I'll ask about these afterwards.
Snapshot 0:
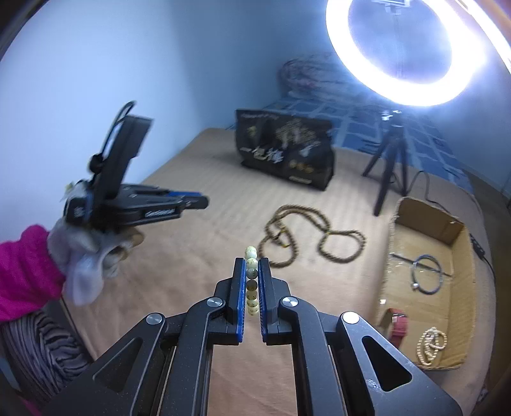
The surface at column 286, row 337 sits 66 mm from the camera.
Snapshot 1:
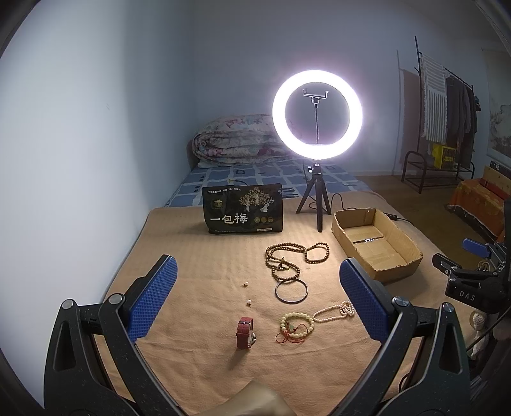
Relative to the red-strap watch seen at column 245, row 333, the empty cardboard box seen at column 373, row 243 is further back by 227 mm.
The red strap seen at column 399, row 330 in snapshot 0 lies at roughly 134 mm from the camera.
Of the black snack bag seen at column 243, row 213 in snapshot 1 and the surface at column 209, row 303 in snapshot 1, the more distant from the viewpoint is the black snack bag seen at column 243, row 213 in snapshot 1.
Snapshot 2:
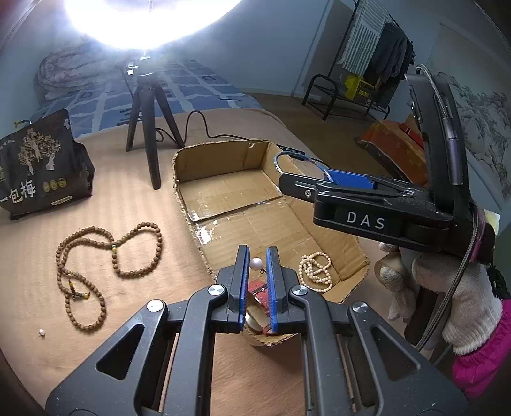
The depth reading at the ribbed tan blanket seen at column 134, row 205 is 252 mm.
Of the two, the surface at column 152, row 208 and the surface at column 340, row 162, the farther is the surface at column 340, row 162.
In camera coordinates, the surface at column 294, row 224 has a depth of 294 mm.
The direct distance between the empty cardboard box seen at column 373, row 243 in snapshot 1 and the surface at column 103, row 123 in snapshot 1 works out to 850 mm.
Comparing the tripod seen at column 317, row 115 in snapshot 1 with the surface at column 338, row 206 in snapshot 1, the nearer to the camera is the tripod seen at column 317, row 115 in snapshot 1.
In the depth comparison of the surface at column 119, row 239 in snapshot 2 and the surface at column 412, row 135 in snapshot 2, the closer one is the surface at column 119, row 239 in snapshot 2.
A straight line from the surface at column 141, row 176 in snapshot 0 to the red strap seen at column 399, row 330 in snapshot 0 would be 673 mm long.
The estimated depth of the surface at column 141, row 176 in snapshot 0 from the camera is 528 mm.
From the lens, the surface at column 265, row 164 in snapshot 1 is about 1294 mm away.
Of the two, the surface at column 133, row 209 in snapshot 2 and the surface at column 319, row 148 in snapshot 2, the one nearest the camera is the surface at column 133, row 209 in snapshot 2.
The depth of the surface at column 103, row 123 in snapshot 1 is 398 mm.
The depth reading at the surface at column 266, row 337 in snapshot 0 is 66 mm.
